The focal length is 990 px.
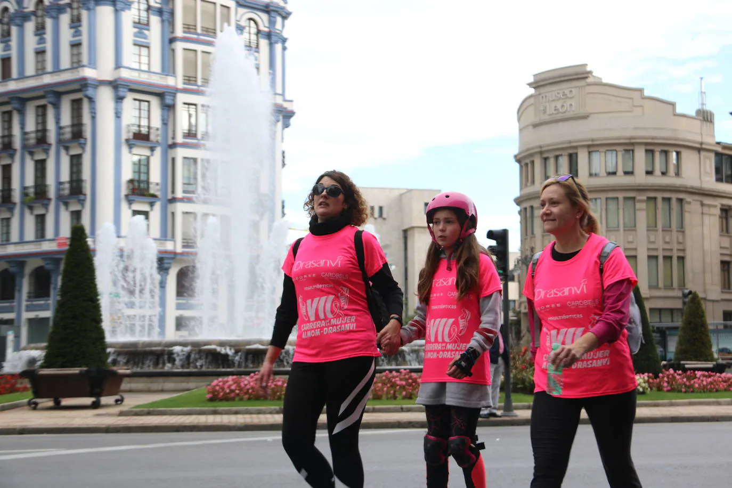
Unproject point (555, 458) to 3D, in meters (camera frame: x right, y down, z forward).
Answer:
(0.91, 1.03, 4.76)

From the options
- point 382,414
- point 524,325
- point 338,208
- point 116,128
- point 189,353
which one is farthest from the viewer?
point 524,325

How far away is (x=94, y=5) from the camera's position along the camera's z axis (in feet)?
179

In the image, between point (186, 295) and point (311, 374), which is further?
point (186, 295)

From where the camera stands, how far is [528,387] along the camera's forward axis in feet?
61.6

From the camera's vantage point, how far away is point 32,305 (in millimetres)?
56594

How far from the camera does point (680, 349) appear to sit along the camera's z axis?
2739 cm

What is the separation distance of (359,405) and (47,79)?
5413 cm

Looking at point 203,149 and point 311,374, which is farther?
point 203,149

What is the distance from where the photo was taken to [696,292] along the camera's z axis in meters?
28.9

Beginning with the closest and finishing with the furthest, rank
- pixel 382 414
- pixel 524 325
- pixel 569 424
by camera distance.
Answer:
pixel 569 424, pixel 382 414, pixel 524 325

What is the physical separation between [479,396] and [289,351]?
1742 centimetres

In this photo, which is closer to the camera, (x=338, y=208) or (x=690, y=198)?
(x=338, y=208)

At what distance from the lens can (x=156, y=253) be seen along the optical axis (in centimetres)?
5438

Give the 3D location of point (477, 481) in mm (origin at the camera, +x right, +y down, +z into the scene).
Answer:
(615, 1313, 5500)

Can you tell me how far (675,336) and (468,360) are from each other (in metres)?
42.8

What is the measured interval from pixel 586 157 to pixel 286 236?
2731 centimetres

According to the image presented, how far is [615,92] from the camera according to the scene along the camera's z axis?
62.2 meters

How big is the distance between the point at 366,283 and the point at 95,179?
50.9 meters

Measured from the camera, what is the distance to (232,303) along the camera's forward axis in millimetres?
35250

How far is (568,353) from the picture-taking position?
15.2 ft

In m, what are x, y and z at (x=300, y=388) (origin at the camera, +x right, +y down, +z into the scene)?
(-0.35, 0.78, 5.36)

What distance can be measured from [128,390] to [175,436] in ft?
33.2
